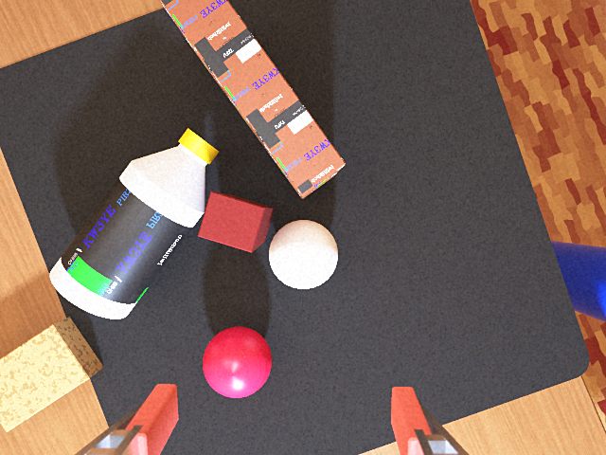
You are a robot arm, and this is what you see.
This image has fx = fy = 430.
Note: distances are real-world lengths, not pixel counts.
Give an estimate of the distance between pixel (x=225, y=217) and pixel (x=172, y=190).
Around 0.061 metres.
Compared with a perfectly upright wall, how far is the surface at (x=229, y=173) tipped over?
Around 90°.
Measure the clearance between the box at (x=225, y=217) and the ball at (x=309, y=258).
Around 0.007 metres.
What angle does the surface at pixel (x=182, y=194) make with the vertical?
Around 42°.
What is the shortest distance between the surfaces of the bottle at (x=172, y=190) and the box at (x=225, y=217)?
Around 0.015 metres.
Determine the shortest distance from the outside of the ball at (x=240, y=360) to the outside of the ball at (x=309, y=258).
Around 0.048 metres.
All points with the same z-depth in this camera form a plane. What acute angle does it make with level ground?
Around 2°.
